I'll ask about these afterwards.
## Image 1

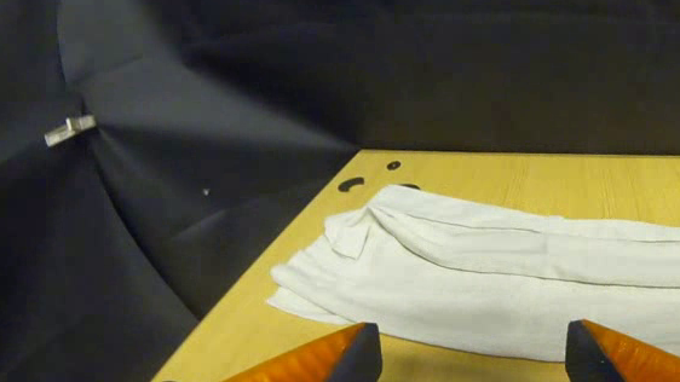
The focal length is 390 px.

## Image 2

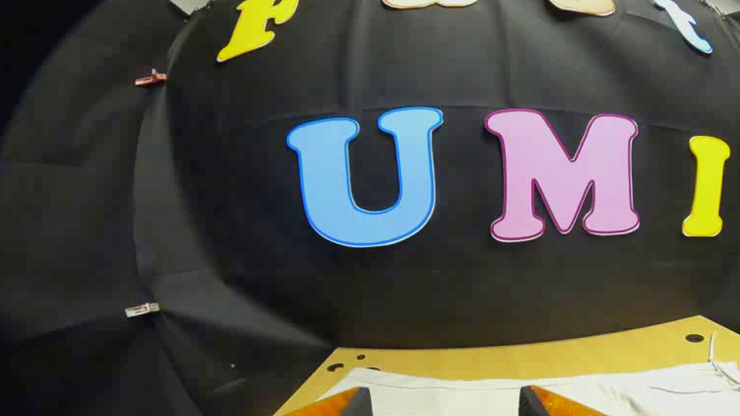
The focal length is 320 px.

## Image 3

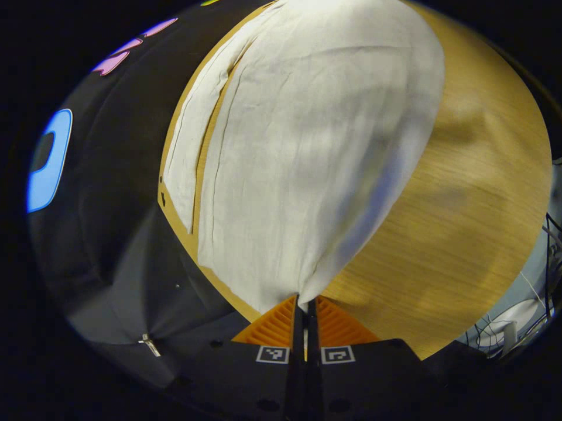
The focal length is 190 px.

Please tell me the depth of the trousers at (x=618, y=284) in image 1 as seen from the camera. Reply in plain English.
29.8 centimeters, roughly.

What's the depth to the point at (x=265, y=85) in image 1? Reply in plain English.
It's 63.3 centimeters away.

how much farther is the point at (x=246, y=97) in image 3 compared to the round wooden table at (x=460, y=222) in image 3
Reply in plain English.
About 11.5 centimeters.

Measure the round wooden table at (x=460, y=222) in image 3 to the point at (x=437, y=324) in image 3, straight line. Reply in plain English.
Just about 7.8 centimeters.

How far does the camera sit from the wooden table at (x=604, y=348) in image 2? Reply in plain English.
51.9 centimeters, roughly.

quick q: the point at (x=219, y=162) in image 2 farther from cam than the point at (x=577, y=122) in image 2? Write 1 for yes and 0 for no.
1

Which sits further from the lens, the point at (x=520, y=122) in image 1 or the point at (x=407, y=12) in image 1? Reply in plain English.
The point at (x=520, y=122) in image 1 is further.

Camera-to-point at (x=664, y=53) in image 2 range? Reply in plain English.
I'd say 43.7 centimeters.

